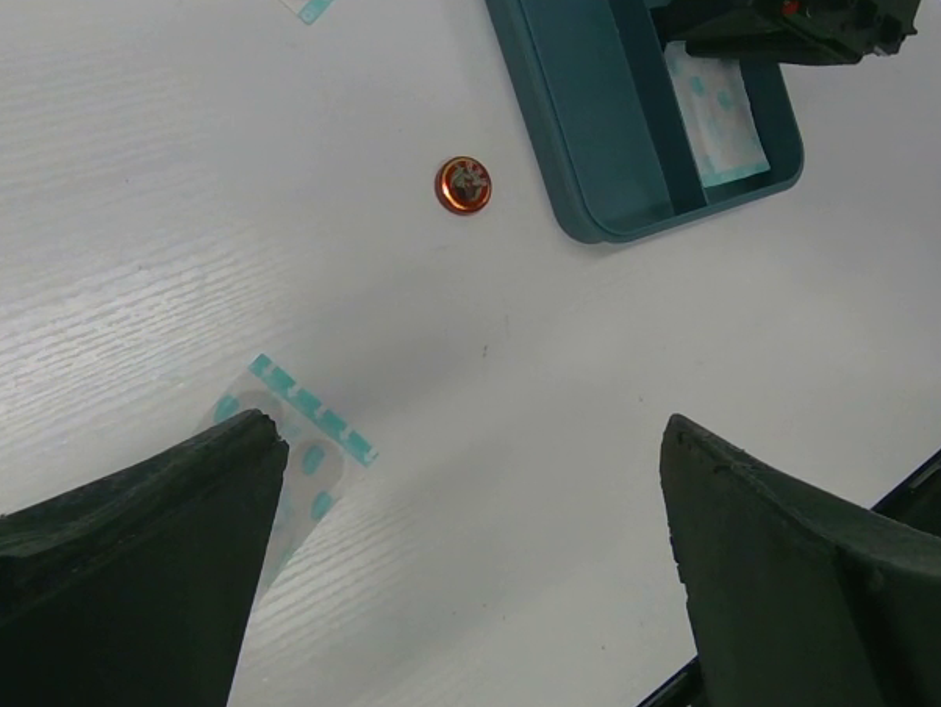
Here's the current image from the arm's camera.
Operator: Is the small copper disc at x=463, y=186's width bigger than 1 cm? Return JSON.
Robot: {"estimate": true}
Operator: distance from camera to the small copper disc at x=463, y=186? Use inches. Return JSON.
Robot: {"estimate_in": 12.1}
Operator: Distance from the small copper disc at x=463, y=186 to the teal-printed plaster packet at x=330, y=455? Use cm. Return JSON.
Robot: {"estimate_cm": 13.2}
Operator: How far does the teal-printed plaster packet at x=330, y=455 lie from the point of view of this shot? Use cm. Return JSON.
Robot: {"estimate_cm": 28.2}
